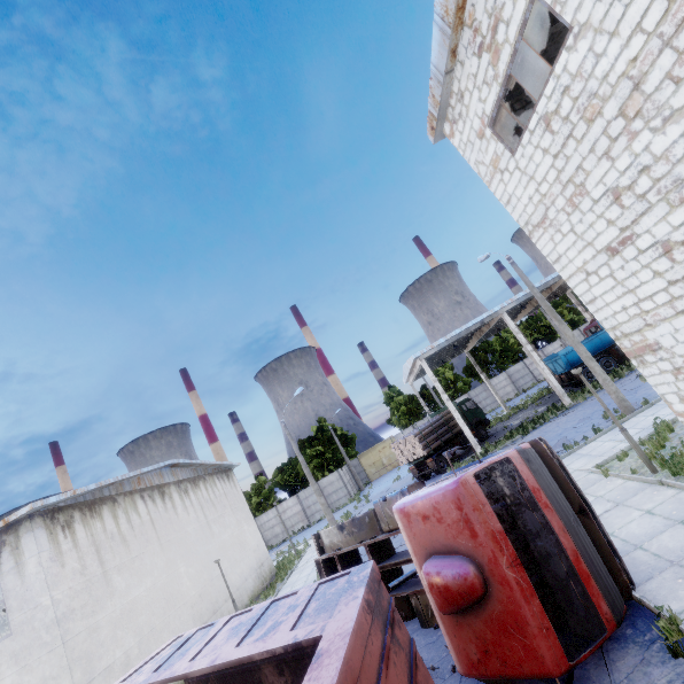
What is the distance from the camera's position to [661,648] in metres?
5.23

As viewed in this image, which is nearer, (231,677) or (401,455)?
(231,677)

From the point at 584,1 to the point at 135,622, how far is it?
20.8m

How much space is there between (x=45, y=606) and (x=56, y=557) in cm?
137

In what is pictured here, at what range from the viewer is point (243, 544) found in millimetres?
23656

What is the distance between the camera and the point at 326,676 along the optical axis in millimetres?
2796

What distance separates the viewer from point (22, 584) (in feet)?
38.1

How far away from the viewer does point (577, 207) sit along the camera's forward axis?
25.1ft

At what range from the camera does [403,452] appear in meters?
28.3

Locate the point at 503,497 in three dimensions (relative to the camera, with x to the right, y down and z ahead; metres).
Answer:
(2.96, 2.86, 6.74)

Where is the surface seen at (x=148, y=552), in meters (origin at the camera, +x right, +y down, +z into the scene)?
(-8.35, 9.10, 15.99)

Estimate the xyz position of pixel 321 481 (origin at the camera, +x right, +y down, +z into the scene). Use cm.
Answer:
(-231, 1621, 4281)

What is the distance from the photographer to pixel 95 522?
14336 mm

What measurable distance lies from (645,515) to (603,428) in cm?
819

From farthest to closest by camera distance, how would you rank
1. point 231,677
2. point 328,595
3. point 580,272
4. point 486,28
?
point 580,272
point 486,28
point 231,677
point 328,595

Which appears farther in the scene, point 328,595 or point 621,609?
point 621,609

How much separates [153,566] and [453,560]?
600 inches

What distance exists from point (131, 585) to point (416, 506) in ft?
45.3

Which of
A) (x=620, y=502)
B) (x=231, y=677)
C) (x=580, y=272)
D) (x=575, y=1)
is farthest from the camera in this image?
(x=620, y=502)

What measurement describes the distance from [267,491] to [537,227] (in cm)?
4432

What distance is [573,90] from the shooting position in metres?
6.38

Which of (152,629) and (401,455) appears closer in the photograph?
(152,629)

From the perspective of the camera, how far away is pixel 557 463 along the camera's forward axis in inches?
282
